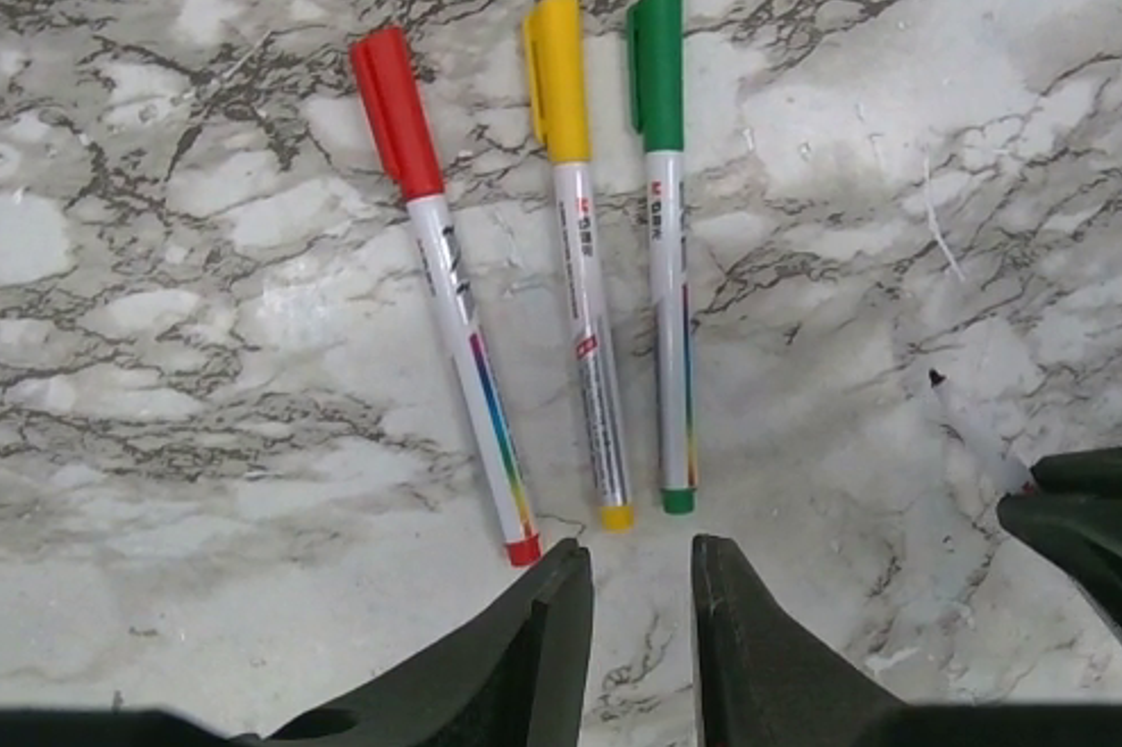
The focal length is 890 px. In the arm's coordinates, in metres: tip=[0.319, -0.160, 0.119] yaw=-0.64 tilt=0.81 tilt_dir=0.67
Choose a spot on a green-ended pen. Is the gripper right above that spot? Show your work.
Green-ended pen: pixel (657, 19)
Spot straight below the gripper: (553, 476)
Error right in the image ≈ 0.026 m
Error up in the image ≈ 0.122 m
Image right, in the arm's axes = (cos(yaw), sin(yaw)) = (cos(-0.64), sin(-0.64)) = (0.802, -0.597)
Image up, in the arm's axes = (-sin(yaw), cos(yaw)) = (0.597, 0.802)
Move = error right × image right + error up × image up = 0.026 × (0.802, -0.597) + 0.122 × (0.597, 0.802) = (0.094, 0.082) m
Target = tip + move = (0.319, -0.160) + (0.094, 0.082) = (0.413, -0.078) m
Length of the move = √(0.094² + 0.082²) = 0.125 m
Lined up (within 0.02 m)? 0.125 ≥ 0.02, so no
